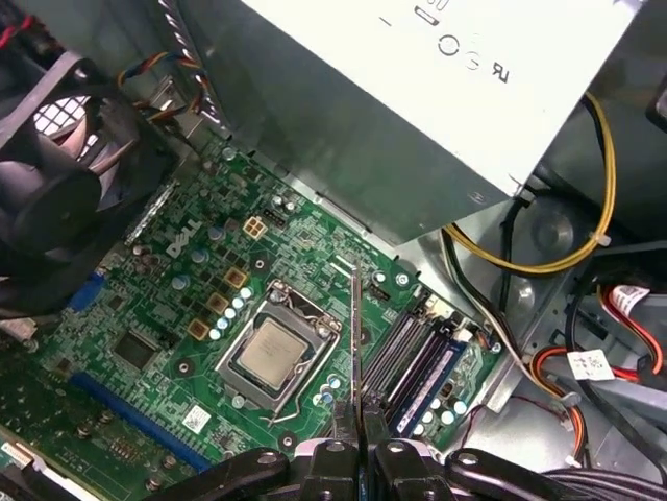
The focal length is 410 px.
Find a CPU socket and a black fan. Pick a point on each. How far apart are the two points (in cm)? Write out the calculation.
CPU socket: pixel (281, 343), depth ≈ 24.1 cm
Black fan: pixel (70, 203), depth ≈ 14.8 cm
Offset in the image plane ≈ 9.6 cm
Depth offset = 24.1 − 14.8 = 9.3 cm
Total distance = √(offset in the image plane² + depth offset²) = √(9.6² + 9.3²) = 13.4 cm
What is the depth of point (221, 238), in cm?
24.8
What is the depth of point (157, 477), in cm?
19.8
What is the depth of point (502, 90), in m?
0.12
